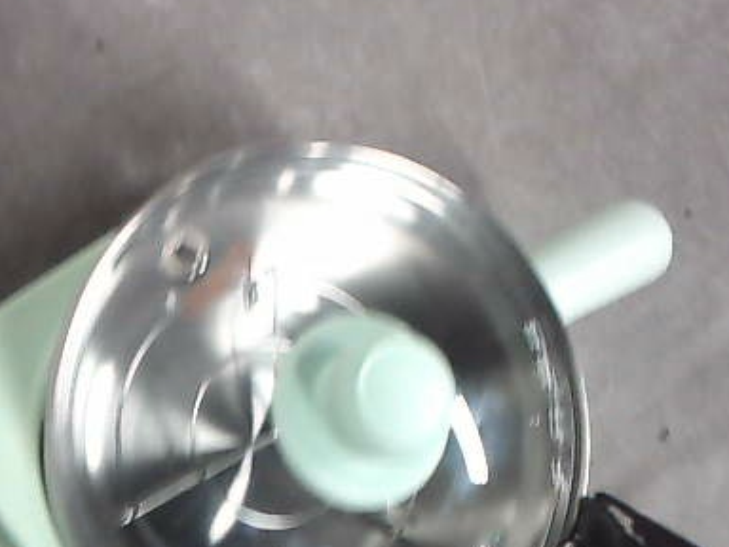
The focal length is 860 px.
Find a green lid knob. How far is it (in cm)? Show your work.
Location: (361, 403)
Opposite edges: (347, 508), (376, 315)
Size in the image = sqrt((376 - 347)**2 + (508 - 315)**2) = 195 px
Actual size ~ 4.9 cm
Depth = focal length * actual size / size in the image = 860 * 4.9 / 195 = 21.6 cm
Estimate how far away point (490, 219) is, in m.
0.263
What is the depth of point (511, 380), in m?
0.266
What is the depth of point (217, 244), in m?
0.247
